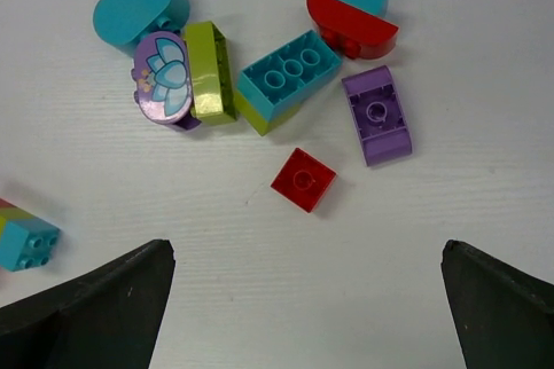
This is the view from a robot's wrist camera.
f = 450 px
Question: Where does the loose legos sit, left or right, with respect to the gripper?
Answer: Left, I think.

Question: Along the approach direction, how far is the loose legos past the fingertips?
Answer: Roughly 15.7cm.

